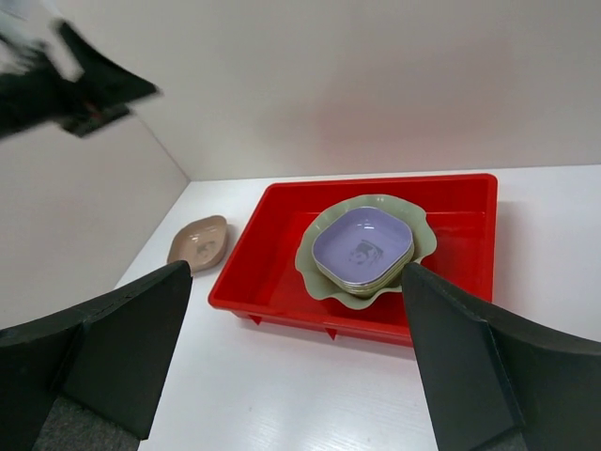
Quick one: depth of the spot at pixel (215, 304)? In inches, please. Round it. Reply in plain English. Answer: From the viewpoint of this photo, the spot at pixel (215, 304) is 24 in away.
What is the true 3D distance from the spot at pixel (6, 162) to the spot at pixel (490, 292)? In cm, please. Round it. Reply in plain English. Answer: The spot at pixel (490, 292) lies at a distance from the spot at pixel (6, 162) of about 85 cm.
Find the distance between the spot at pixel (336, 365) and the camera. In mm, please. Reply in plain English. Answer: The spot at pixel (336, 365) is at a depth of 545 mm.
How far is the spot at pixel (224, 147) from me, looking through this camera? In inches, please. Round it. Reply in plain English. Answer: Measured from the camera, the spot at pixel (224, 147) is 36 in away.
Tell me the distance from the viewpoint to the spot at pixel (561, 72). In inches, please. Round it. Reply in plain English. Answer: From where the picture was taken, the spot at pixel (561, 72) is about 20 in away.
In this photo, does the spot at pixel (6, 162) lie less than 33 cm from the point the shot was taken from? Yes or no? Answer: No.
